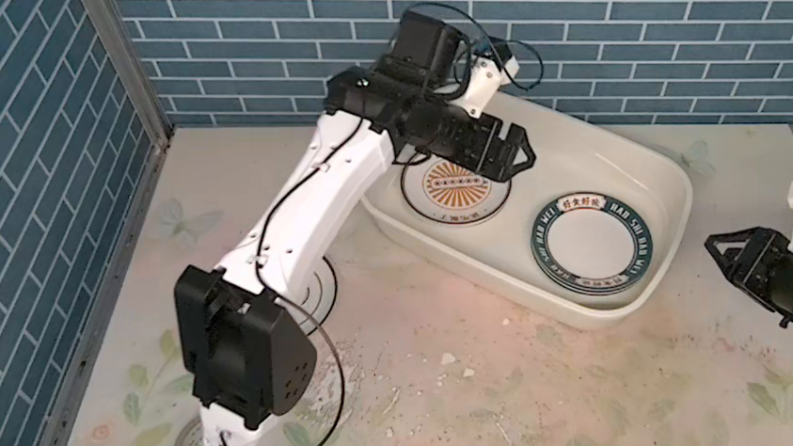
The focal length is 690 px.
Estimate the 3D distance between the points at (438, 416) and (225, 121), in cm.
68.7
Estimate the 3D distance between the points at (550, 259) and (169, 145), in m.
0.705
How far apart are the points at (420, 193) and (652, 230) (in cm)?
37.0
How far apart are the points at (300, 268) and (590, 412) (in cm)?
51.7
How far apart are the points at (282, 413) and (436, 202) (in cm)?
56.8
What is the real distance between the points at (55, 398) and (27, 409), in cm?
6.1
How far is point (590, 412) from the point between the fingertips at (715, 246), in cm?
28.4
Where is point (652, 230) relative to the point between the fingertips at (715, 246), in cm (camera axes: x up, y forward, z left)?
0.0, 28.9, -0.6
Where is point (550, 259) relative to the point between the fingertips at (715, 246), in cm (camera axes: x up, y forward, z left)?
-3.9, 23.9, 15.9
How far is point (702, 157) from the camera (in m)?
1.208
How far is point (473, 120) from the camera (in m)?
0.770
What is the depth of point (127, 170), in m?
1.171
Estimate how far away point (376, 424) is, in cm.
89.6
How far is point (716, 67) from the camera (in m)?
1.179
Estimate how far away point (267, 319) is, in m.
0.510
